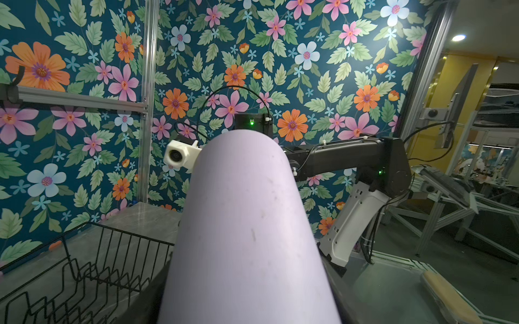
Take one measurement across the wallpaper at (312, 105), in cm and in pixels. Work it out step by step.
Real span ≈ 97.4 cm
Opposite edges: (154, 105), (401, 105)
Span in the image = 401 − 154 = 247 px
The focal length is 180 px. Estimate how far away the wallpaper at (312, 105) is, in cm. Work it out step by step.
Distance from the camera = focal length × real span / span in the image = 180 × 97.4 / 247 = 71.0 cm
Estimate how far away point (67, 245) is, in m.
0.531
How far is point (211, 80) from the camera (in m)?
0.733
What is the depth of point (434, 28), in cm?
58.9
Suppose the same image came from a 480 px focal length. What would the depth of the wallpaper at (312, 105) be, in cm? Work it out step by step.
Distance from the camera = focal length × real span / span in the image = 480 × 97.4 / 247 = 189.3 cm
